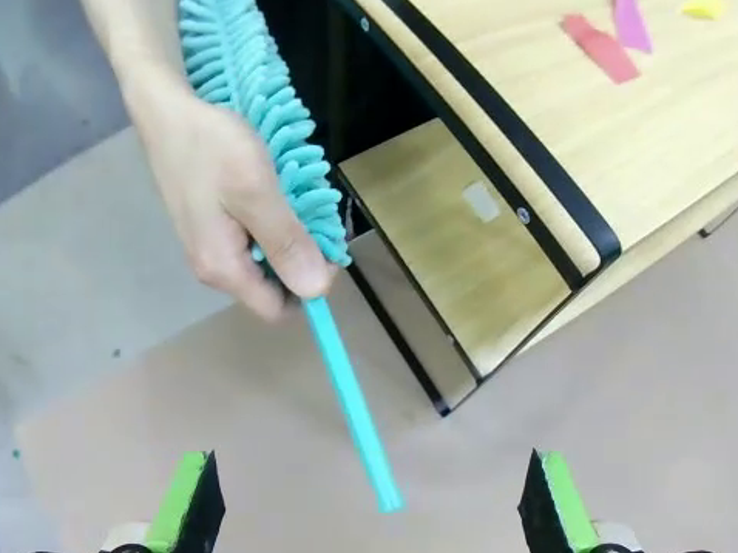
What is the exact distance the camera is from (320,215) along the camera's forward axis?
0.893ft

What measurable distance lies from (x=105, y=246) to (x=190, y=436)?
1.249 m

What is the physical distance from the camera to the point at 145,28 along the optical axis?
272mm

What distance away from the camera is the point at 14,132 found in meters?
1.737

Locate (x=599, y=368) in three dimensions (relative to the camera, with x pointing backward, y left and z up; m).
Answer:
(-0.543, -0.240, -0.094)

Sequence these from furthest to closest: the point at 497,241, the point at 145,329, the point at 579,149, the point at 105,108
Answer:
the point at 105,108 > the point at 145,329 > the point at 497,241 > the point at 579,149

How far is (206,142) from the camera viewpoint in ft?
0.787

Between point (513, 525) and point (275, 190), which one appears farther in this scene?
point (513, 525)

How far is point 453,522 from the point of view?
480 millimetres

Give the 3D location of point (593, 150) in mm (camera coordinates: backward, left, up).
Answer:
(-229, -98, 56)

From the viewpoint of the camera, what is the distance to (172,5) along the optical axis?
303mm

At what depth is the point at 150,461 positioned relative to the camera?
1.617ft

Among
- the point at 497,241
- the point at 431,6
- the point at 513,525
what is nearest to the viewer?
the point at 431,6

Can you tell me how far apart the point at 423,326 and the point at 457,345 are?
17.2 cm

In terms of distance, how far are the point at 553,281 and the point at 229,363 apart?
0.315 meters

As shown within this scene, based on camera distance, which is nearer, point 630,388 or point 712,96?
point 712,96

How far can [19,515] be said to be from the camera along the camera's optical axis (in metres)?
1.223

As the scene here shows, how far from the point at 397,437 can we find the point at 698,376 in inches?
13.53

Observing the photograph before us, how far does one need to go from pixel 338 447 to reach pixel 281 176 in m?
0.314

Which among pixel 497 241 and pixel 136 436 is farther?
pixel 136 436

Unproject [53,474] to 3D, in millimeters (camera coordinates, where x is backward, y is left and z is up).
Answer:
(-480, 320, -198)

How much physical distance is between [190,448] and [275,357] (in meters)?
0.122

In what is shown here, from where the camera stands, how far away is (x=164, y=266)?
5.042 feet
